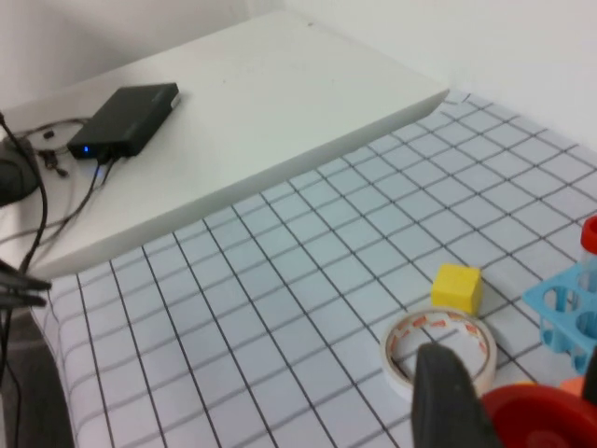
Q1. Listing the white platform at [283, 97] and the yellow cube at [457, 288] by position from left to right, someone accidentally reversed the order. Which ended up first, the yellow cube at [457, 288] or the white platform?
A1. The yellow cube

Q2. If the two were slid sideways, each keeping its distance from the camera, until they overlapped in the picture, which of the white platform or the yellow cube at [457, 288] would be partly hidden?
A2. The white platform

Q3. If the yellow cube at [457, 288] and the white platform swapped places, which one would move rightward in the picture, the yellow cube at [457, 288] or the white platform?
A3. The white platform

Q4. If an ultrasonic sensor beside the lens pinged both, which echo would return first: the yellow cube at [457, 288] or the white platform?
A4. The yellow cube

